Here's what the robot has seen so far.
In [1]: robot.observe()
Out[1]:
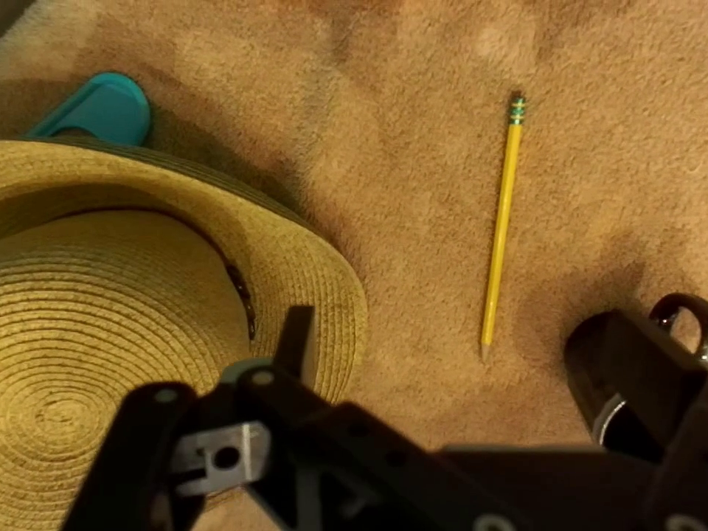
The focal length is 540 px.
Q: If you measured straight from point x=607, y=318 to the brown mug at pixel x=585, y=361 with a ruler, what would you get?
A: I'd say 3.6 centimeters.
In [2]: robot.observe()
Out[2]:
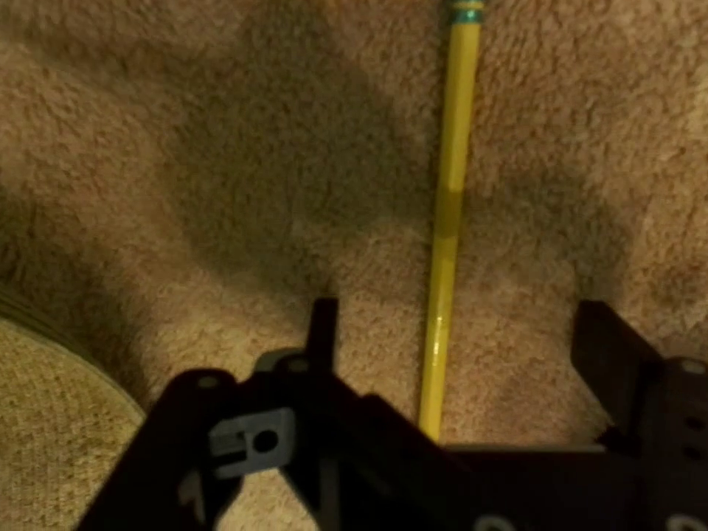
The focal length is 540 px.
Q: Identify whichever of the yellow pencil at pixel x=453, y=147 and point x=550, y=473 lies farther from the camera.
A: The yellow pencil at pixel x=453, y=147 is further.
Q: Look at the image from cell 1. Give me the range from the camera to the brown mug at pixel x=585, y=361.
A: 31.9 centimeters from the camera.
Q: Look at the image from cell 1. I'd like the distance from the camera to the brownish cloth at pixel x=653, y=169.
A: 31.2 centimeters, roughly.
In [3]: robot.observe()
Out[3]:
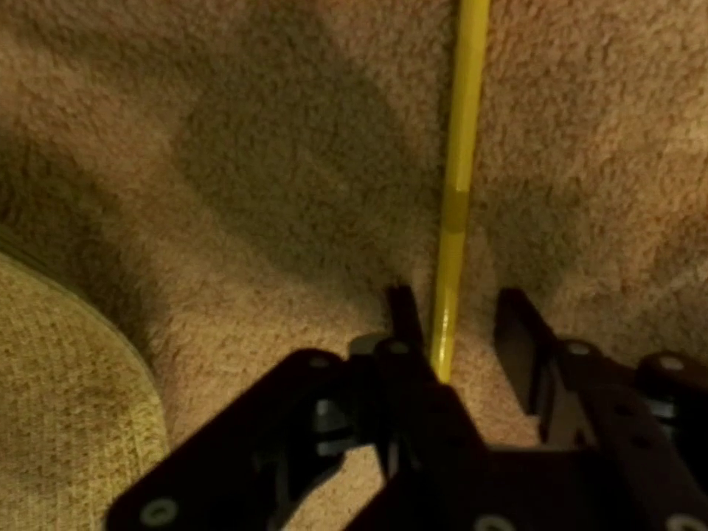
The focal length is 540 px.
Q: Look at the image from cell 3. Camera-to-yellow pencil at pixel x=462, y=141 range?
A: About 14.0 centimeters.
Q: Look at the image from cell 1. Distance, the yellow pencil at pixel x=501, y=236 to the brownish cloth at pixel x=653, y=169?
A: Approximately 9.3 centimeters.
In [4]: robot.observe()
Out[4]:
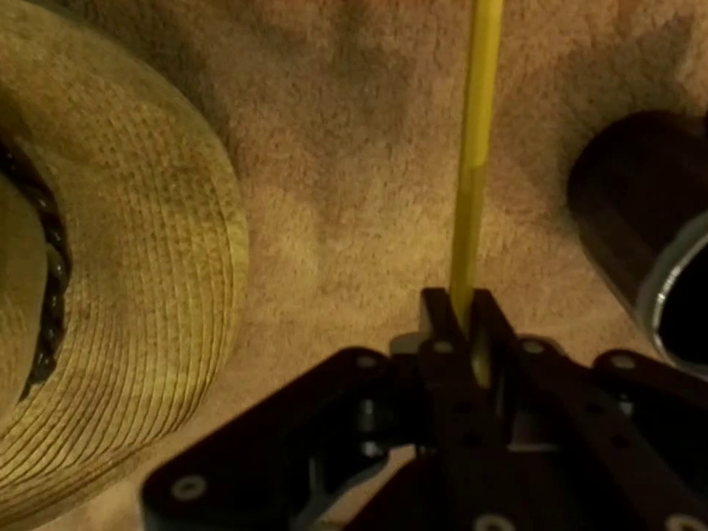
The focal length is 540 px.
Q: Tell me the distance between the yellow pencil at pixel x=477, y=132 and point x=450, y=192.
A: Around 8.5 centimeters.
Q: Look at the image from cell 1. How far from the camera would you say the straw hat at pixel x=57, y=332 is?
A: Around 23.6 centimeters.
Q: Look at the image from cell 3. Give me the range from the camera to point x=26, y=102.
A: 13.6 centimeters or so.
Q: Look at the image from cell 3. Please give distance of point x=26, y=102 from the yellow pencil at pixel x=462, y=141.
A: The distance is about 11.1 centimeters.
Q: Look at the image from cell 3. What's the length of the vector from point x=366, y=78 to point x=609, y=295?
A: roughly 9.8 centimeters
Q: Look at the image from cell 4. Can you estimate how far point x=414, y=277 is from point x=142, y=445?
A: About 15.1 centimeters.
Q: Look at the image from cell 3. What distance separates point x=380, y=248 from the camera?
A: Somewhere near 15.7 centimeters.
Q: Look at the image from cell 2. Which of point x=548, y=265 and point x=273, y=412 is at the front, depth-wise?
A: Point x=273, y=412 is closest.
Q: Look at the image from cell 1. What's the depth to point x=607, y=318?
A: 33.7 centimeters.
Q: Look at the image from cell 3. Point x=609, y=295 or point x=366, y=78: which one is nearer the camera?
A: Point x=366, y=78 is closer.
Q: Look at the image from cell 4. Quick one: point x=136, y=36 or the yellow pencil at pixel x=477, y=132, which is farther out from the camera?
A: Point x=136, y=36 is deeper.
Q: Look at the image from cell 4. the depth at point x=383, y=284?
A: Around 25.2 centimeters.
